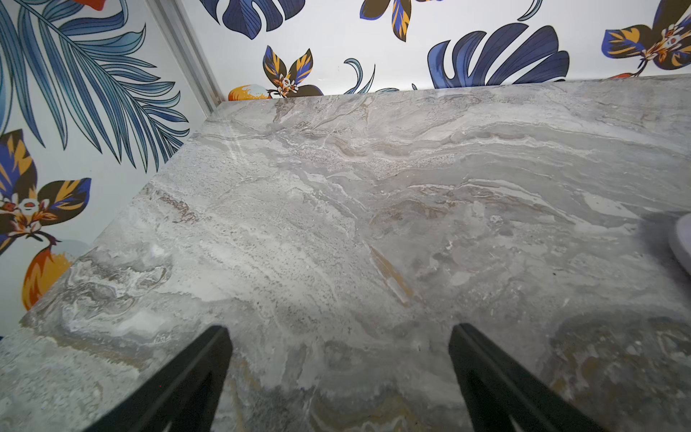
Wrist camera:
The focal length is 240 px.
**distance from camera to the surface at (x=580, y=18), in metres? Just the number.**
0.307

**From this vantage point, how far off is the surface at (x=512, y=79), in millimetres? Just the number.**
363

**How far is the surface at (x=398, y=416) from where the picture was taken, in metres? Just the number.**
0.128

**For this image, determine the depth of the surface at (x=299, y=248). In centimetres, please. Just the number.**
20.5

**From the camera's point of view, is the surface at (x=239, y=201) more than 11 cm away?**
yes

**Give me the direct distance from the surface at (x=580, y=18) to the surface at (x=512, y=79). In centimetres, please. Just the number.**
8.7

